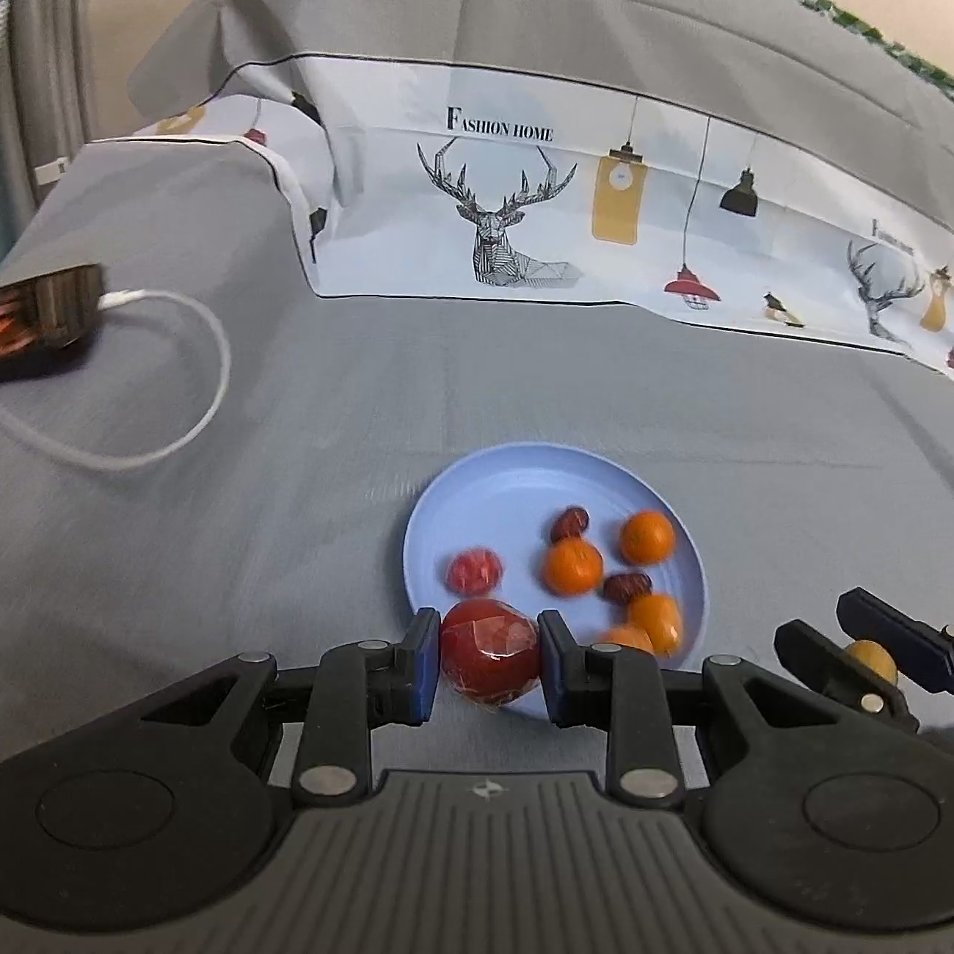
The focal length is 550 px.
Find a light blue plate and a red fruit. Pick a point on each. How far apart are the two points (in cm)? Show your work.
Light blue plate: at (501, 498), depth ≈ 37.2 cm
Red fruit: at (489, 647), depth ≈ 12.5 cm
Offset in the image plane ≈ 3.2 cm
Depth offset = 37.2 - 12.5 = 24.7 cm
Straight-line distance = √(offset in the image plane² + depth offset²) = √(3.2² + 24.7²) = 24.9 cm
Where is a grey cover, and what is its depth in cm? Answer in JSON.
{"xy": [770, 67], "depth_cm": 46.2}
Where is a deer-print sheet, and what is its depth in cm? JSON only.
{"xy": [444, 180], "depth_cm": 54.2}
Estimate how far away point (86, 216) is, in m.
0.255
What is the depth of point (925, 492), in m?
0.477
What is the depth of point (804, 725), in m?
0.075
